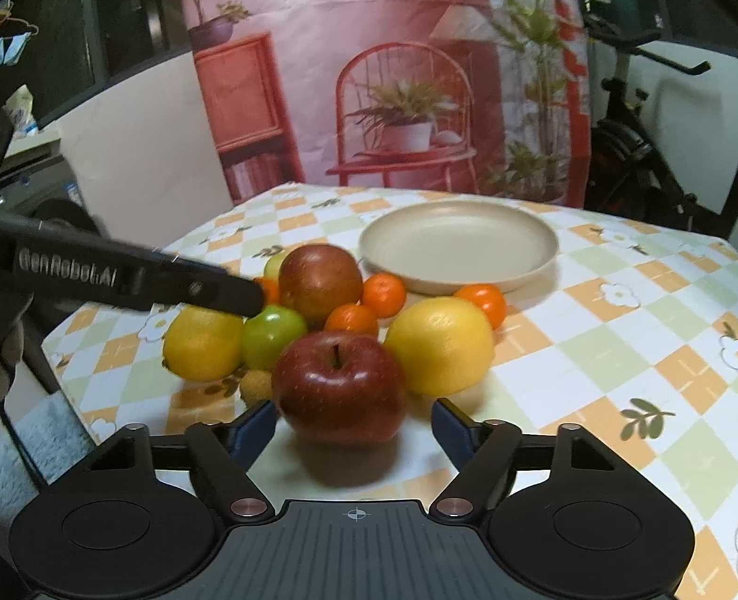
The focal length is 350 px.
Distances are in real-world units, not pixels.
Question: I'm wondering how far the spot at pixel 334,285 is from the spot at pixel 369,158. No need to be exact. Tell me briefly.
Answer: Roughly 82 cm in a straight line.

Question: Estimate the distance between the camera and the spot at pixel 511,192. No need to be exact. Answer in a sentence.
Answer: It's 110 cm away.

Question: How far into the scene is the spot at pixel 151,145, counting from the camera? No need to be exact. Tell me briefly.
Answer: Estimated at 101 cm.

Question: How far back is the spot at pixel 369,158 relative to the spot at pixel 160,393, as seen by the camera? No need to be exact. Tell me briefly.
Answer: Approximately 72 cm.

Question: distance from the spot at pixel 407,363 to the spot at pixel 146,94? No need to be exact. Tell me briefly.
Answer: Close to 133 cm.

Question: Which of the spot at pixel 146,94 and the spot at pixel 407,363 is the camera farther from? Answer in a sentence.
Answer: I think the spot at pixel 146,94.

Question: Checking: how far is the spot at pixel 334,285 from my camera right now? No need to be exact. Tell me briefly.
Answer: Close to 24 cm.

